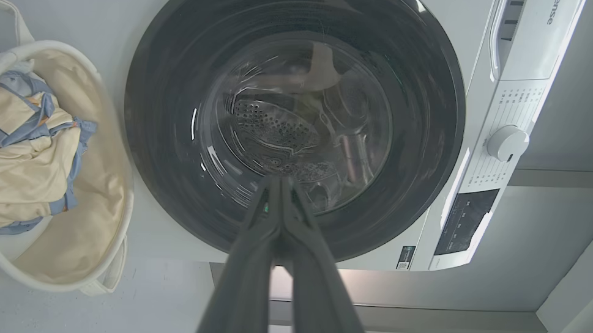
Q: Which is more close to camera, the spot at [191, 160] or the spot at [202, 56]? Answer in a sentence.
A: Out of the spot at [191, 160] and the spot at [202, 56], closest to the camera is the spot at [202, 56].
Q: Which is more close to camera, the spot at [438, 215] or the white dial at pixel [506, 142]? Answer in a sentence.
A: Out of the spot at [438, 215] and the white dial at pixel [506, 142], closest to the camera is the white dial at pixel [506, 142].
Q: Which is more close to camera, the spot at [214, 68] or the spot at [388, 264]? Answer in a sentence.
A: Out of the spot at [214, 68] and the spot at [388, 264], closest to the camera is the spot at [214, 68].
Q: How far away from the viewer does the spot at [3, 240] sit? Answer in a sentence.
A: Seen from the camera, the spot at [3, 240] lies at a depth of 370 mm.
